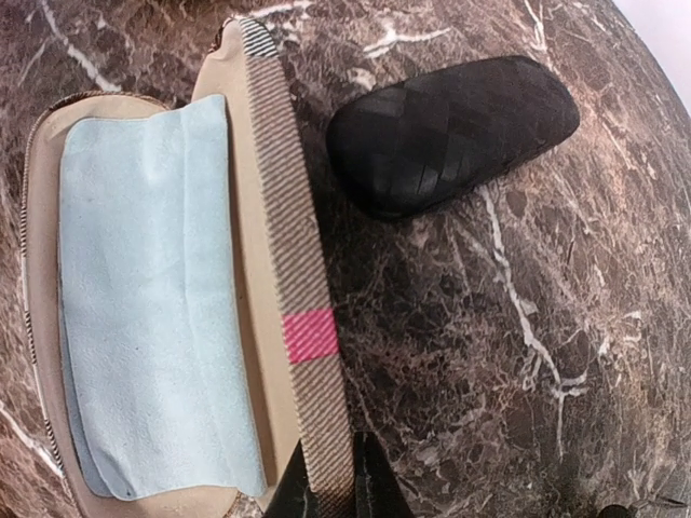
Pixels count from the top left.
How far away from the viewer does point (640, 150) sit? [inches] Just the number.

9.0

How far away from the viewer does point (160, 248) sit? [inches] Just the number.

4.5

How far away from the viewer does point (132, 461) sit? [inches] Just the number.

3.9

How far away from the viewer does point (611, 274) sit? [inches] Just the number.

7.9

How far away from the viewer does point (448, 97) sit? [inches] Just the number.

6.1

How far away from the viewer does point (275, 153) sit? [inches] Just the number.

2.9

